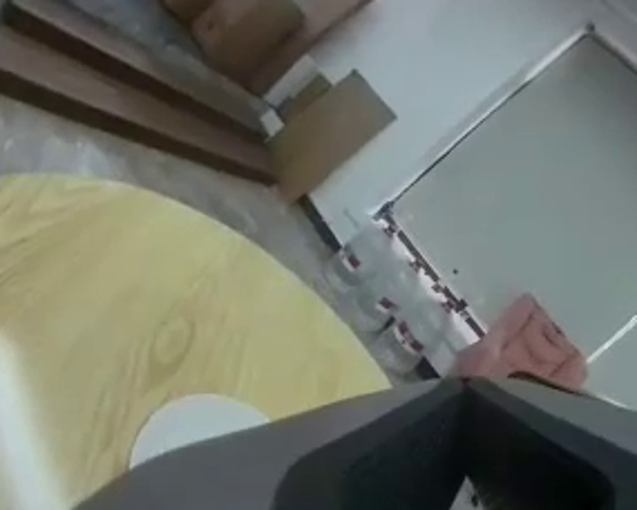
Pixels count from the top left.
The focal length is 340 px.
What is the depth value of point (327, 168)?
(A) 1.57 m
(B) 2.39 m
(B)
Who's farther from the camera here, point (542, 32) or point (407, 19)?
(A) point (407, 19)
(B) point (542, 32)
(A)
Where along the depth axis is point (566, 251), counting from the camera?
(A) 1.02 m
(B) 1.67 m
(B)
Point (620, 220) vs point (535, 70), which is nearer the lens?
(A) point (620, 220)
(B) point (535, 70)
(A)
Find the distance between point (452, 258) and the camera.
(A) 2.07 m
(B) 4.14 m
(A)
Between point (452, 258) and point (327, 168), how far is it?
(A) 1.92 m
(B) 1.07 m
(B)
